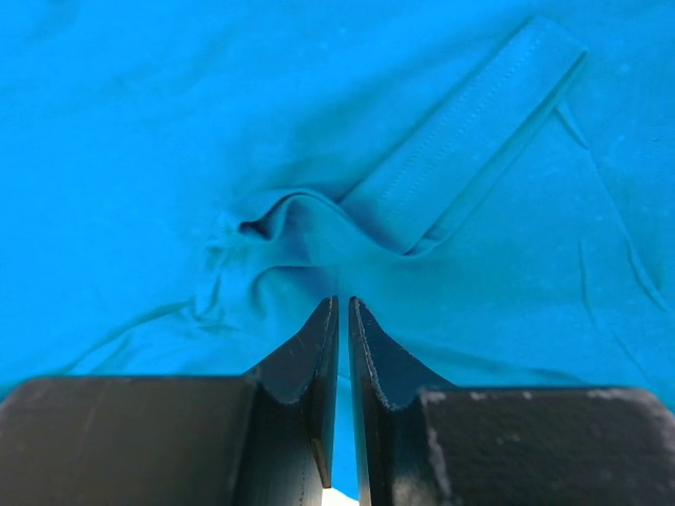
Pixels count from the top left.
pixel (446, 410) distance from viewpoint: 1.3 in
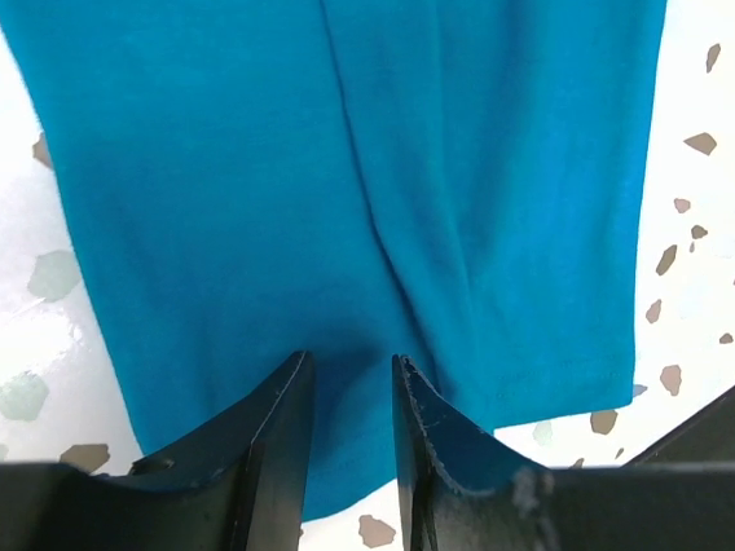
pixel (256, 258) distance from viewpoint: 5.6 in
